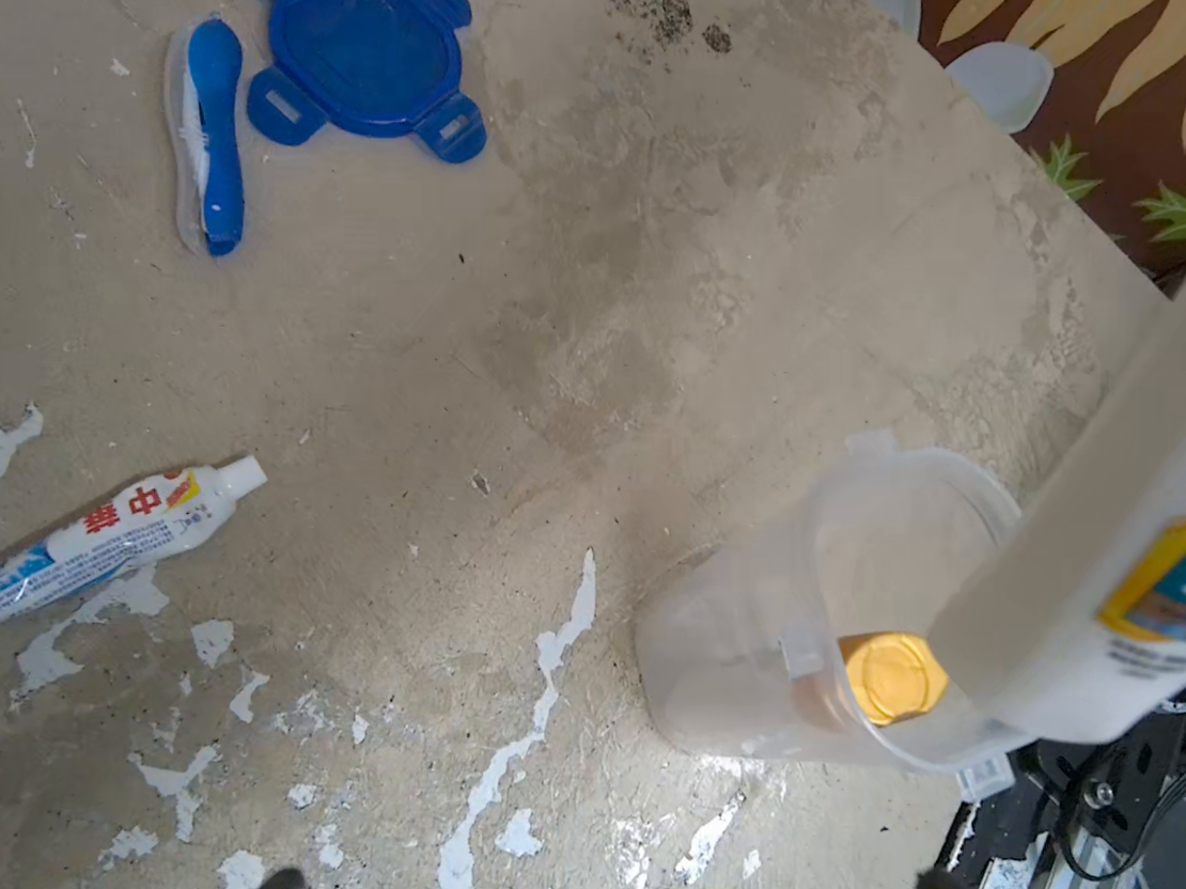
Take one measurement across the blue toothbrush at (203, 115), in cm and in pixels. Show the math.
True span ~ 9.6 cm
Edge pixels: (201, 21), (206, 255)
Apparent span = sqrt((206 - 201)**2 + (255 - 21)**2) = 234 px
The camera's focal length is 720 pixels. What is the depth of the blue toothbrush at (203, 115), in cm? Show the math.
Distance from the camera = focal length * true span / apparent span = 720 * 9.6 / 234 = 29.5 cm
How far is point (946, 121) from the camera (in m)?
0.470
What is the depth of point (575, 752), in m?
0.282
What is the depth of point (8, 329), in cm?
26.2
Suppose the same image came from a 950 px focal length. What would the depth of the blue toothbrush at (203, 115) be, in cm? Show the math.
Distance from the camera = focal length * true span / apparent span = 950 * 9.6 / 234 = 39.0 cm
